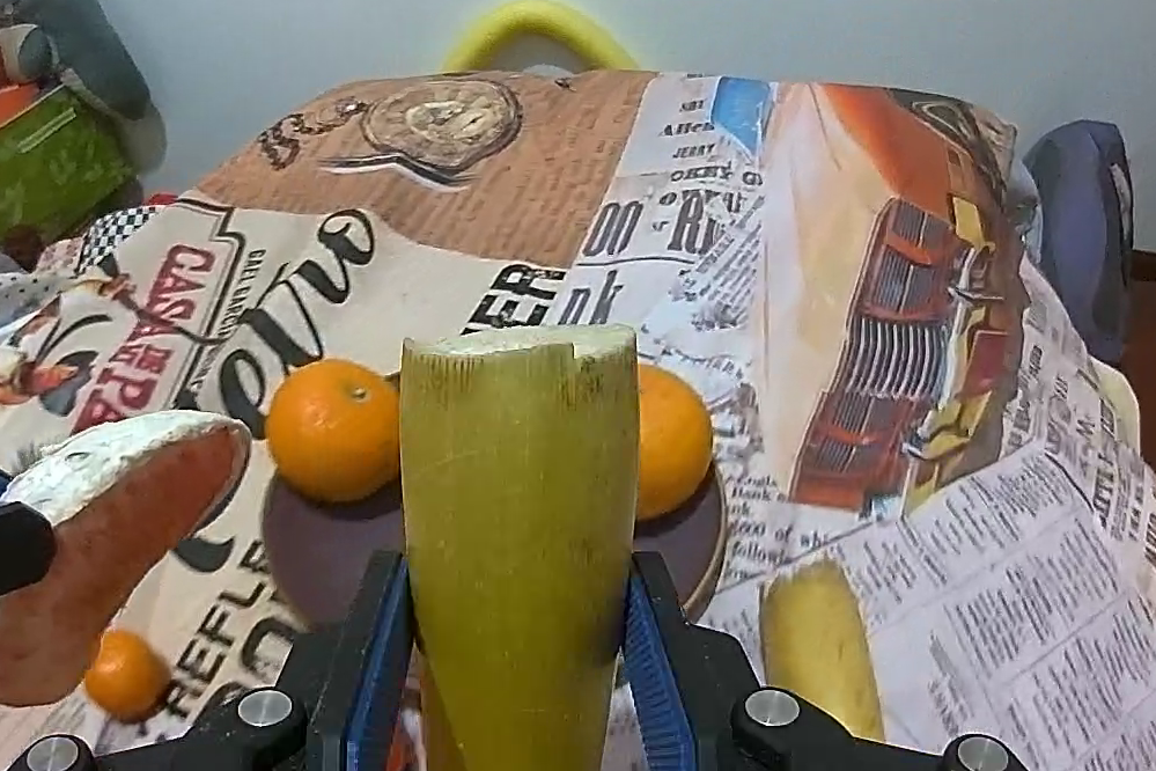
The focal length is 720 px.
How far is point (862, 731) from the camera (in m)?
0.188
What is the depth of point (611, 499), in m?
0.099
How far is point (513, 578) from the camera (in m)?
0.096
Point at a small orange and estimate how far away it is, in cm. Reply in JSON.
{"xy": [333, 419], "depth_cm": 29.0}
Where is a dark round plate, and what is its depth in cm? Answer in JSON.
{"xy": [321, 550], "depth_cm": 28.6}
